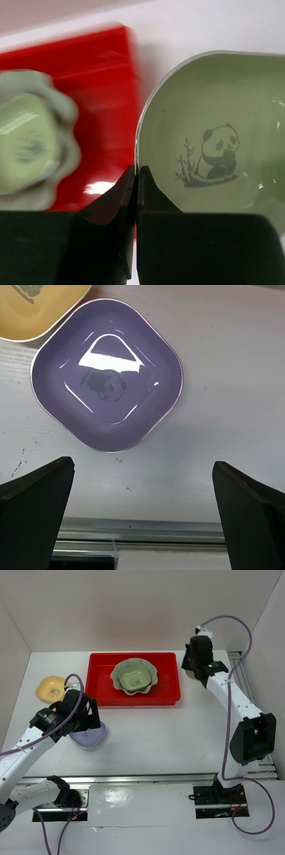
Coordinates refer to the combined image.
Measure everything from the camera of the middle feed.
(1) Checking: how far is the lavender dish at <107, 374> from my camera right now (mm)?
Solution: Approximately 310 millimetres.
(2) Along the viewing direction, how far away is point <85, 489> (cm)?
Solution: Approximately 33.5 centimetres.
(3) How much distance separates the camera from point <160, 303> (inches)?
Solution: Approximately 11.9 inches.
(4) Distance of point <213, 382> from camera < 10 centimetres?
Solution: Nope.
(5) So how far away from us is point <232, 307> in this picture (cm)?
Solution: Approximately 30.9 centimetres.
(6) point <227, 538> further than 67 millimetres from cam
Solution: Yep.
